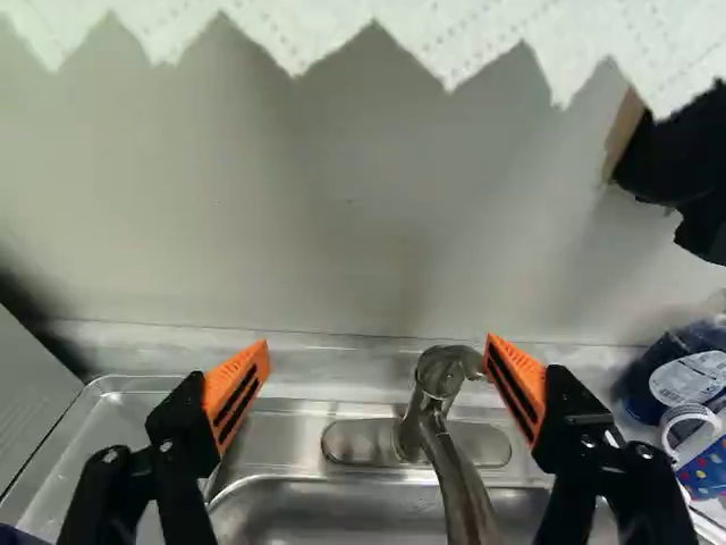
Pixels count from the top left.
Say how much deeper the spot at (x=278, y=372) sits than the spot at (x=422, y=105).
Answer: approximately 19.6 cm
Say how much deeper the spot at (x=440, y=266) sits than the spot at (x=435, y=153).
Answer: approximately 8.0 cm
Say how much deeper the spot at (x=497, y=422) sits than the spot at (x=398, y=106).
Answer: approximately 18.7 cm
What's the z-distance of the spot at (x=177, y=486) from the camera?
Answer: approximately 9.0 cm
